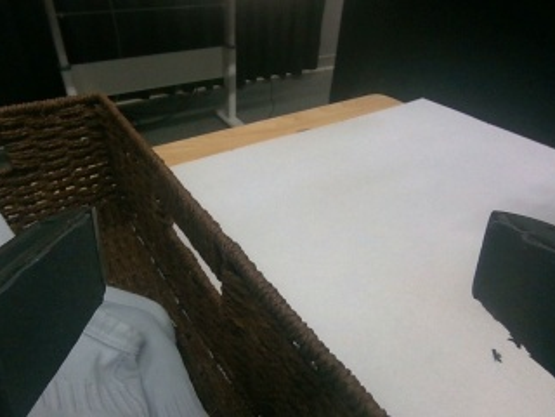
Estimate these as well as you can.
What's the distance to the point at (406,226) from the camera position?
(A) 39.3 cm (B) 22.7 cm
=> (A) 39.3 cm
What's the distance to the point at (191,44) from the camera position?
(A) 202.6 cm (B) 93.5 cm (C) 43.1 cm (D) 439.1 cm
=> (A) 202.6 cm
What's the distance to the point at (47,191) from the camera position?
(A) 33.4 cm (B) 125.6 cm (C) 243.4 cm (D) 64.8 cm
=> (A) 33.4 cm
What's the distance to the point at (174,115) from the camera position?
(A) 93.8 cm (B) 992.3 cm (C) 452.0 cm (D) 205.9 cm
=> (D) 205.9 cm
What's the distance to the point at (406,228) from the camera position?
(A) 10.9 cm (B) 5.7 cm (C) 20.6 cm (D) 39.1 cm
=> (D) 39.1 cm
What's the distance to the point at (538,303) from the camera position?
(A) 7.4 cm (B) 12.8 cm
=> (A) 7.4 cm
